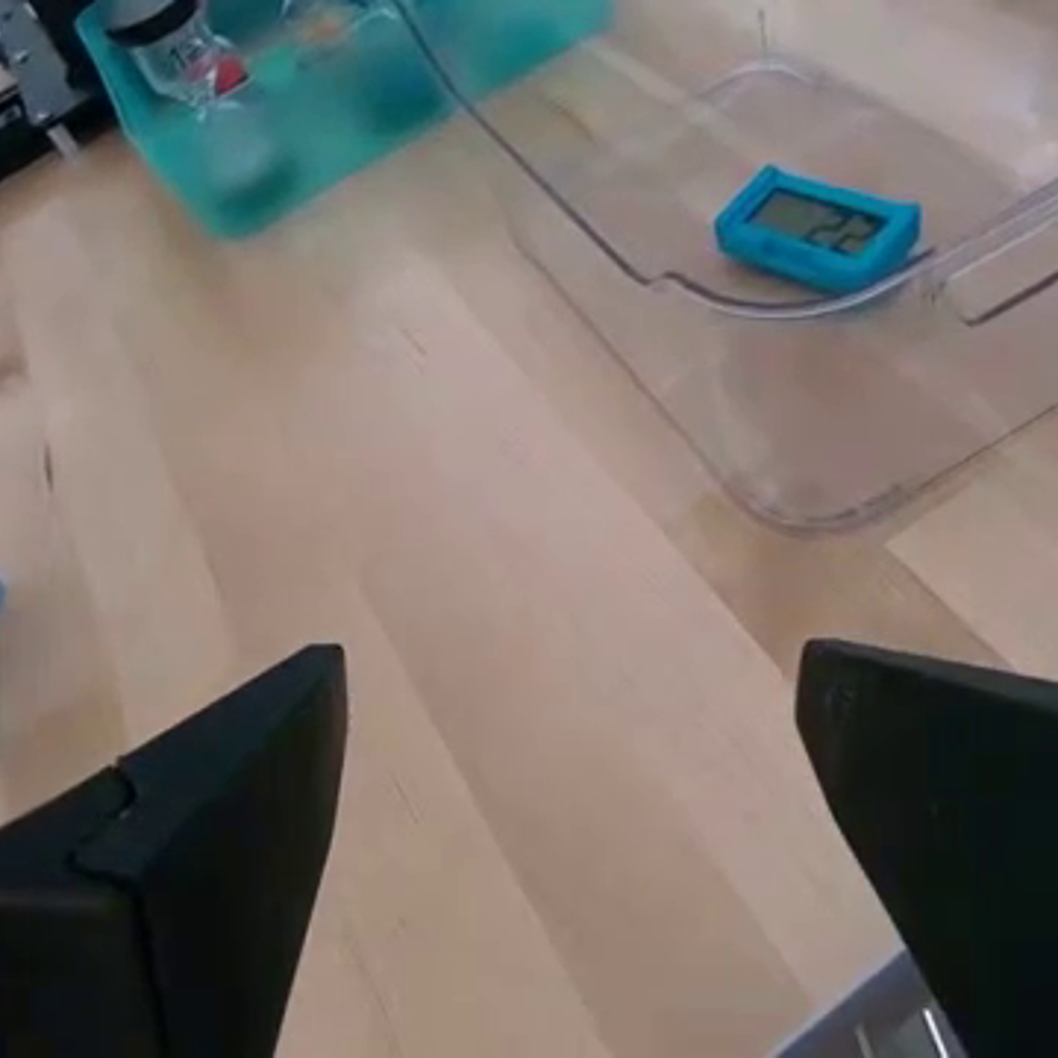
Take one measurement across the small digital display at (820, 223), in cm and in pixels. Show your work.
Physical span ≈ 4.2 cm
Endpoints: (760, 207), (870, 237)
Apparent span = √((870 − 760)² + (237 − 207)²) = 114 px
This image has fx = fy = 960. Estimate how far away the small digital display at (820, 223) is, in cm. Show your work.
Distance from the camera = focal length × physical span / apparent span = 960 × 4.2 / 114 = 35.4 cm
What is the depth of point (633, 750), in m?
0.271
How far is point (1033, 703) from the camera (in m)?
0.075
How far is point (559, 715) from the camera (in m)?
0.284
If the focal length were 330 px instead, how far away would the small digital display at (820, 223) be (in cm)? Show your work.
Distance from the camera = focal length × physical span / apparent span = 330 × 4.2 / 114 = 12.2 cm
